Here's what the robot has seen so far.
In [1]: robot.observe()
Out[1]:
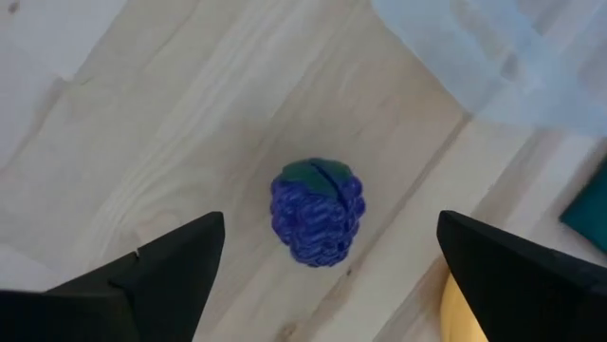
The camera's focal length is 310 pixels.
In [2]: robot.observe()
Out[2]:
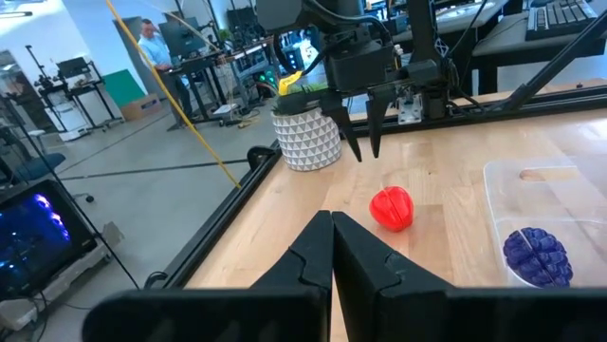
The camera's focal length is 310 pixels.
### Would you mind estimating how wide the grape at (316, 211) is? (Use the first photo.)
4.7 centimeters

